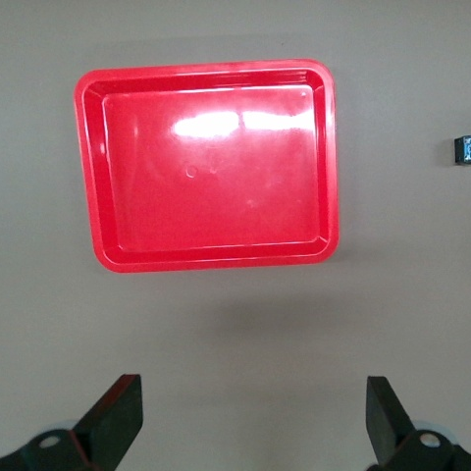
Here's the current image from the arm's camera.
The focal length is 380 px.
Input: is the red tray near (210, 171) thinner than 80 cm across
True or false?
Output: true
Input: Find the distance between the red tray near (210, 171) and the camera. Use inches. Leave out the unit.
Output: 20.5
